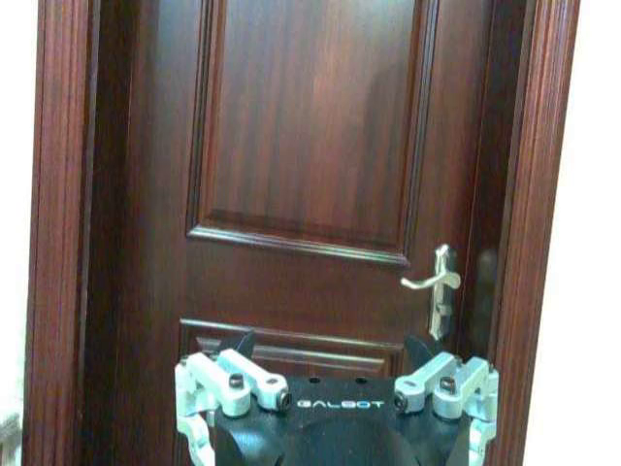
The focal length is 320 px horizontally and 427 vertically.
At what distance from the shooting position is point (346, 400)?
132mm

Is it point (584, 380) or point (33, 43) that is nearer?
point (33, 43)

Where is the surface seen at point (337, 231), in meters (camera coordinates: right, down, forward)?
(0.046, -0.007, 0.621)

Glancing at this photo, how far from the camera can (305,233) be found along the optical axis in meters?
0.62

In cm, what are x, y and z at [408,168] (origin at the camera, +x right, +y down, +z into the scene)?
(18.6, -10.1, 62.4)

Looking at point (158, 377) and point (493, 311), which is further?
point (158, 377)

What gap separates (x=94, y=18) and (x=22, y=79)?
133 mm

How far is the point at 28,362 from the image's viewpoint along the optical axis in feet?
1.60

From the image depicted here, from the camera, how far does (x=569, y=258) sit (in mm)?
554

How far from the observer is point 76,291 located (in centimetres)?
49.2

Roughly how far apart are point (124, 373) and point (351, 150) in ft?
1.77

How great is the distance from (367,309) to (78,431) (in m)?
0.52

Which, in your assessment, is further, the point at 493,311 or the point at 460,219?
the point at 460,219

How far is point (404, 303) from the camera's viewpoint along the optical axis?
0.63 meters

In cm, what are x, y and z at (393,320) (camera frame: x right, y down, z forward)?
(16.0, 12.7, 63.4)

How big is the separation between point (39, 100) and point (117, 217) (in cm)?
16.9

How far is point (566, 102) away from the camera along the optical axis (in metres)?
0.52

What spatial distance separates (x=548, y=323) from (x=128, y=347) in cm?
77.1

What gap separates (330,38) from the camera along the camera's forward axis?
60.6 cm

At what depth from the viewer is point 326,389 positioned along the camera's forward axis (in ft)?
0.46

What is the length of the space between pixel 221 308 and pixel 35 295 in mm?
281
